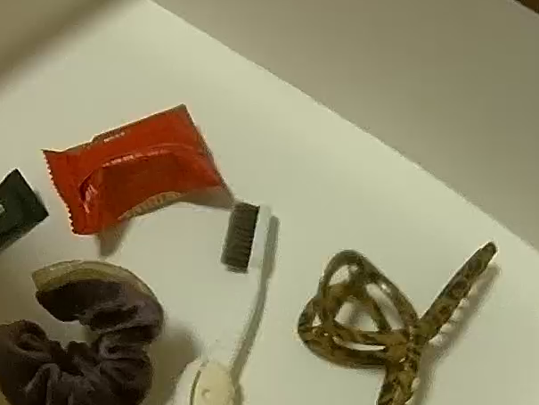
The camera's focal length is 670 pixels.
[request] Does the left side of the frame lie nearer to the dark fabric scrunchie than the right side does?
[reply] yes
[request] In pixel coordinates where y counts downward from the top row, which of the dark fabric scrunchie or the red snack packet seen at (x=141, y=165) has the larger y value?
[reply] the dark fabric scrunchie
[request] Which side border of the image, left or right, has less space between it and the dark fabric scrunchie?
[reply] left
